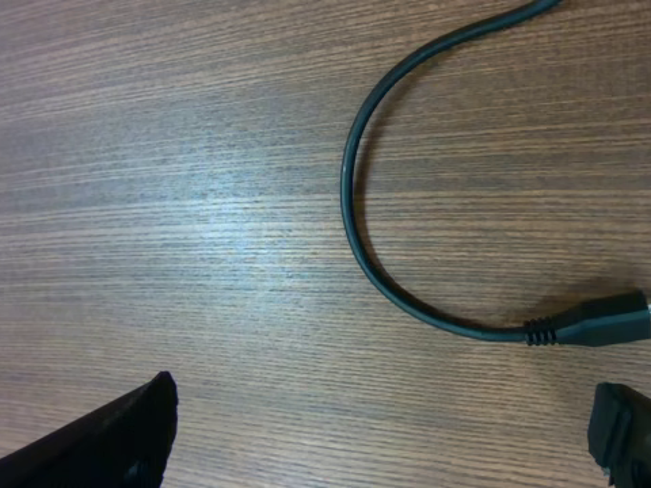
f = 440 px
[request] Would the hand remain short of the black plug seen at (609, 320) following a 26 millimetres forward move along its axis? Write 1 for yes and 0 for no.
[reply] 1
[request] Camera view: the black plug seen at (609, 320) left or right of the gripper?
[reply] right
